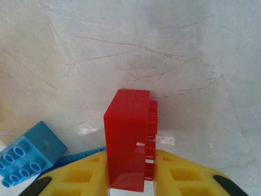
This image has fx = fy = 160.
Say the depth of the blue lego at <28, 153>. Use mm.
116mm
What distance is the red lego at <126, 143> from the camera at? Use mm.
75mm
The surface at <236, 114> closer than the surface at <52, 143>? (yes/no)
yes
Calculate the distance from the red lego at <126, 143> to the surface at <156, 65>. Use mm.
44mm
